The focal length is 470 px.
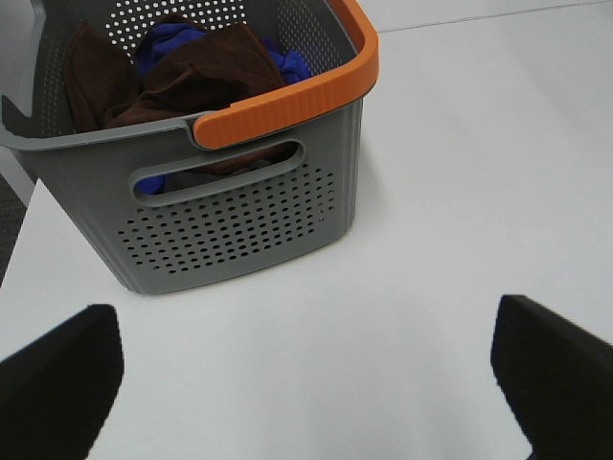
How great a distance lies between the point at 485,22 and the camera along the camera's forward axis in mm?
700

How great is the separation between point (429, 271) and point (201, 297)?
8.03 inches

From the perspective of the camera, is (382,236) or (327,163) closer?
(327,163)

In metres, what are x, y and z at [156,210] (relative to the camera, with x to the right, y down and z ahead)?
(-0.106, 0.001, 0.339)

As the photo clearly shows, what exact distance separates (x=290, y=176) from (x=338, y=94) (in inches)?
2.97

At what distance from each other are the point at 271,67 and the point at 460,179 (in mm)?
239

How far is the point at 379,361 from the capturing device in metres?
0.369

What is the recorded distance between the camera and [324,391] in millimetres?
357

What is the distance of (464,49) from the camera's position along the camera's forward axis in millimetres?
657

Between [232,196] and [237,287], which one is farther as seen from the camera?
[237,287]

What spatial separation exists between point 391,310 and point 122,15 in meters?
0.466

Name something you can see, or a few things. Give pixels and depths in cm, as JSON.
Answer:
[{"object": "blue towel", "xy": [171, 43], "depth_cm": 58.2}, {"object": "basket", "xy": [220, 205], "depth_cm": 35.0}]

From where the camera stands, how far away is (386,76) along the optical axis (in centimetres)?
62.8

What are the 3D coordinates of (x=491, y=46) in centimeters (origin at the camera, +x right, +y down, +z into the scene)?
(25.8, -22.4, 65.7)

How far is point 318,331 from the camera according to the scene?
0.391 metres

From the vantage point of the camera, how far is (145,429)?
0.349 m

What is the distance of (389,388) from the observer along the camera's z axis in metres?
0.355

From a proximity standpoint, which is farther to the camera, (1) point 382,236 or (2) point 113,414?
(1) point 382,236
